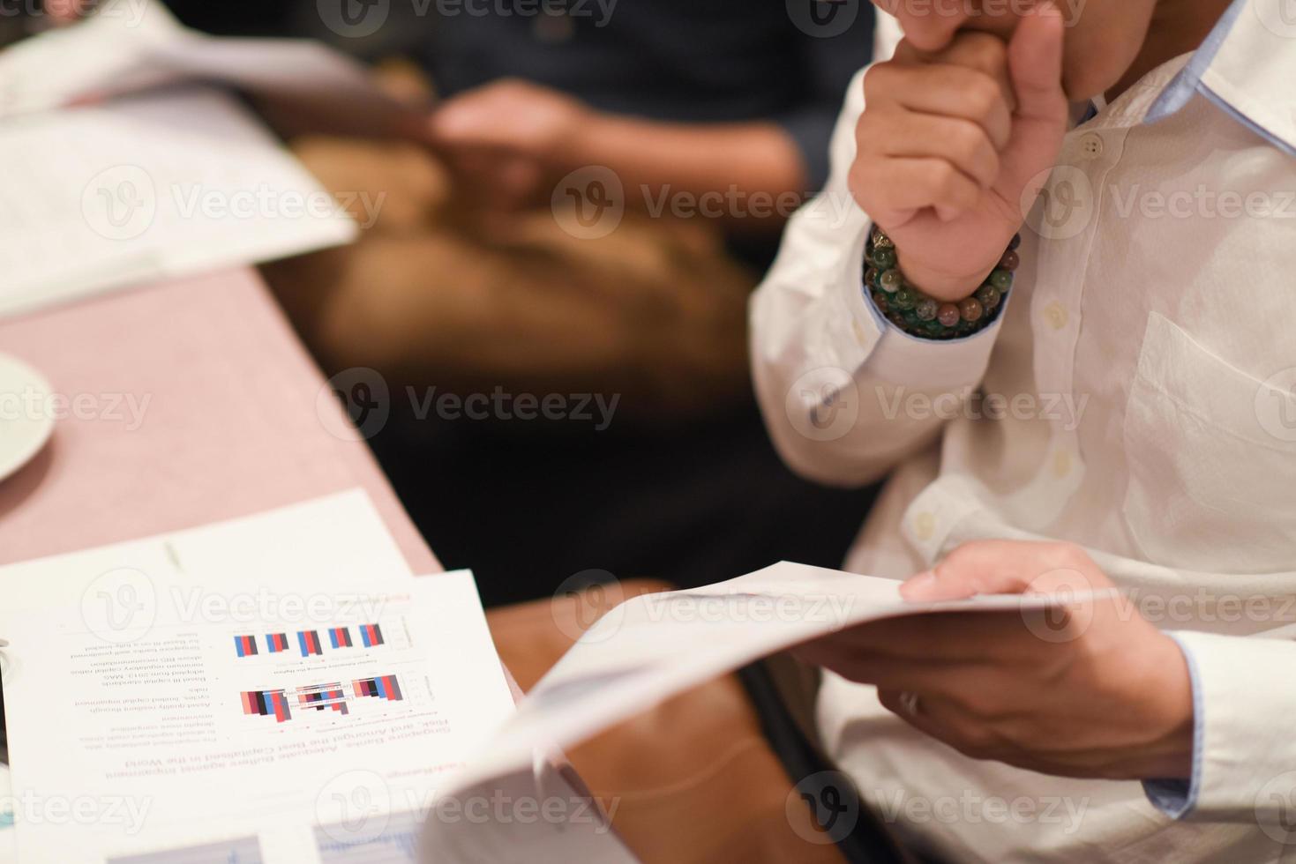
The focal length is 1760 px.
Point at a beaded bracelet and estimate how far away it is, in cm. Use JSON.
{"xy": [928, 307], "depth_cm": 89.6}
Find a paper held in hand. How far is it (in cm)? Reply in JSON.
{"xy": [700, 651], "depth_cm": 65.0}
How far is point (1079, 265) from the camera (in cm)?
87.0
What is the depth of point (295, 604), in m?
0.80
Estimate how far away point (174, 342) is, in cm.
96.7
